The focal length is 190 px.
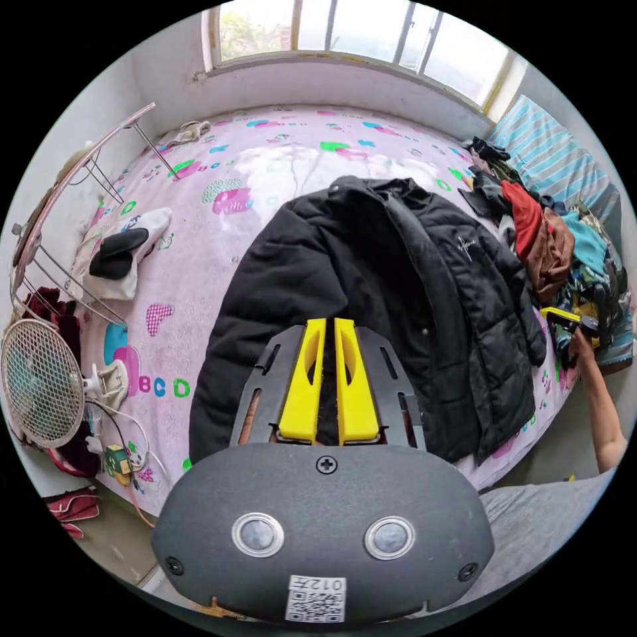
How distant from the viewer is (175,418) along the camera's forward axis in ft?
0.793

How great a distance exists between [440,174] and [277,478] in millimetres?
921

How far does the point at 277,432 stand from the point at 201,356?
0.931 ft

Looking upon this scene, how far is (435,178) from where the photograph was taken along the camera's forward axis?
487mm

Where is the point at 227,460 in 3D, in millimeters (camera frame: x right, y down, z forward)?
(-30, 43, 45)

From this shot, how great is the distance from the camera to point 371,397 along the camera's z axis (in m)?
0.073

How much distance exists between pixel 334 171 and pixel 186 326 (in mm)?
541

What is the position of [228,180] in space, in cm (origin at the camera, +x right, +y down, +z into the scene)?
(-25.8, -40.0, 39.1)

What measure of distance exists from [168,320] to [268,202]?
0.336 metres

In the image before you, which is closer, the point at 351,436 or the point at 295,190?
the point at 351,436

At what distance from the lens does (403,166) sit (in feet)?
1.568

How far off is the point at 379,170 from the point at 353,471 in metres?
0.690

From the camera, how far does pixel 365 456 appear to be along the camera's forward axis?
48 millimetres

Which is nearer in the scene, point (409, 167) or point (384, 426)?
point (384, 426)

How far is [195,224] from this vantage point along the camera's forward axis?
0.345 m

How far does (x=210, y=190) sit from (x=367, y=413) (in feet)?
1.959

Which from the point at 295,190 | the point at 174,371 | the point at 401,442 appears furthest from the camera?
the point at 295,190

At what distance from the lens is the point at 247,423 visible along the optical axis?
6.5 centimetres

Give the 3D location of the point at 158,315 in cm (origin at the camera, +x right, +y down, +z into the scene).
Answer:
(-32.1, -1.8, 28.4)

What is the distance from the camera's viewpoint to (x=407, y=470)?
0.141 feet

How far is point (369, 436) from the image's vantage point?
61 mm

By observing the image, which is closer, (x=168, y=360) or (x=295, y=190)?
(x=168, y=360)

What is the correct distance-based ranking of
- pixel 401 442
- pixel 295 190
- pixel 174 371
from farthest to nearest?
pixel 295 190 > pixel 174 371 > pixel 401 442
